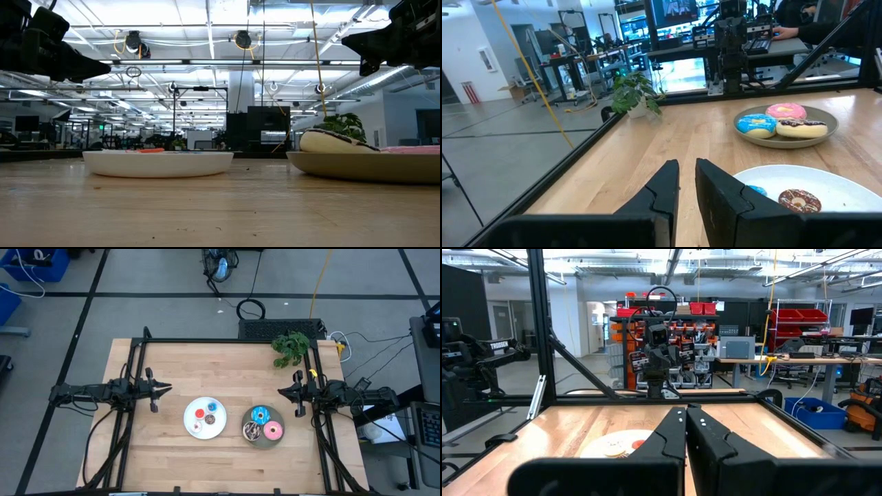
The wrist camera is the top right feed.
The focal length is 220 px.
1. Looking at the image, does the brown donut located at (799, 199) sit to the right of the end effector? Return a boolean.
True
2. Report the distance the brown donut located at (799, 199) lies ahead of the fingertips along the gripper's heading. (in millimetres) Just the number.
128
